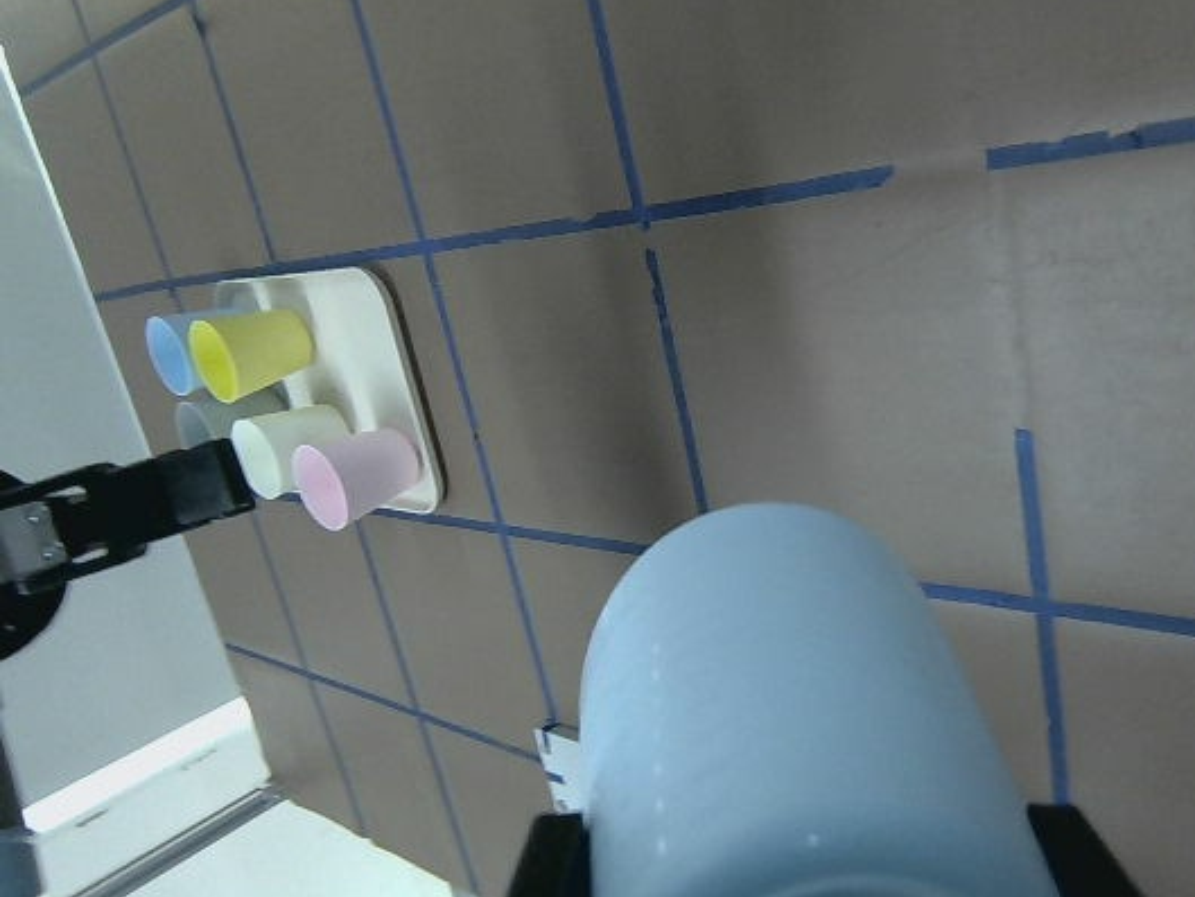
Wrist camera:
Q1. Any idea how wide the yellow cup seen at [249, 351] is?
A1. 6.5 cm.

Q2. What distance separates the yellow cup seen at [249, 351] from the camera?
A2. 92.0 cm.

